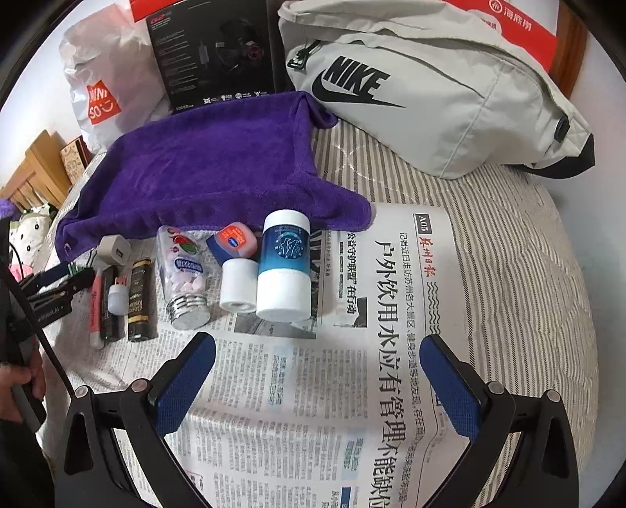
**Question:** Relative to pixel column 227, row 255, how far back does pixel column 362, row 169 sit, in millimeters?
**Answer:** 71

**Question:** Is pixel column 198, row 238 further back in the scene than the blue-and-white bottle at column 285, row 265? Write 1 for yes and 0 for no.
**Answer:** 1

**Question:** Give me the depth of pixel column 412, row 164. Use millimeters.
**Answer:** 247

